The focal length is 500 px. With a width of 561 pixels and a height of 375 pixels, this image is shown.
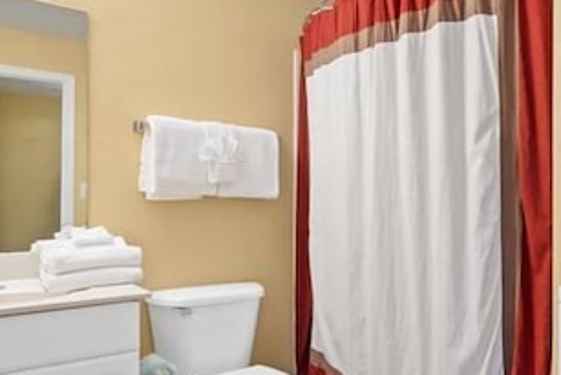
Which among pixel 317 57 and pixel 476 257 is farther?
pixel 317 57

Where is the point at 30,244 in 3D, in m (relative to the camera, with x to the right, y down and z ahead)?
(-0.90, 0.22, 2.13)

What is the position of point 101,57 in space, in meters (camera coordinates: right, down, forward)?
(-0.68, -0.52, 2.26)

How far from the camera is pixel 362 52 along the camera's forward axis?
6.62ft

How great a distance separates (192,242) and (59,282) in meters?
0.63

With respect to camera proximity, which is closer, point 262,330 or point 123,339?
point 123,339

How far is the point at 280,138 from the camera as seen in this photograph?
2.64 meters

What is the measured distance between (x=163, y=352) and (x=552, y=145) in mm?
1710

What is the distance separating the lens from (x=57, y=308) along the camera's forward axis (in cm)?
163

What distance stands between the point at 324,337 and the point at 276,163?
86 centimetres

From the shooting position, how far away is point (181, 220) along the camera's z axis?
2363 millimetres

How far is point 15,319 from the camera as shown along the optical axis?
1.60 meters

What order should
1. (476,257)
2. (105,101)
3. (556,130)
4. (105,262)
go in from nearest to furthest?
(556,130), (476,257), (105,262), (105,101)

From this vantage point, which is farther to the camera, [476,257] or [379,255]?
[379,255]

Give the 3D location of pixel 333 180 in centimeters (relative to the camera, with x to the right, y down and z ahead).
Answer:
(25, -3, 221)

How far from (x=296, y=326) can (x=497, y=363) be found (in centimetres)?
127

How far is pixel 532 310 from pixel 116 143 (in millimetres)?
1758

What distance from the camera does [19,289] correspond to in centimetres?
191

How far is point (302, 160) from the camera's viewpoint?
2562 millimetres

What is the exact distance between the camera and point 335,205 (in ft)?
7.21

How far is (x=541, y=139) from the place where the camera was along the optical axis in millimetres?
1325

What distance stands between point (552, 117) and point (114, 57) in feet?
5.77

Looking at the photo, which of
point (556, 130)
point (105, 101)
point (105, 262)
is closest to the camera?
point (556, 130)
